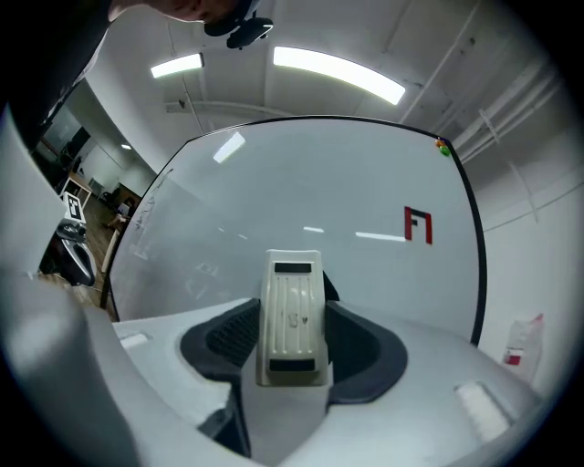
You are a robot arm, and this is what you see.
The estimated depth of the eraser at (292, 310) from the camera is 3.7in.
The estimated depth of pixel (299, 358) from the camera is 3.0in.
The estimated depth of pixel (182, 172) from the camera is 16.8in.
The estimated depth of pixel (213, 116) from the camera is 89.7in.
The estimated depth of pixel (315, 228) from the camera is 8.0in.
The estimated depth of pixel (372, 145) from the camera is 10.5in.
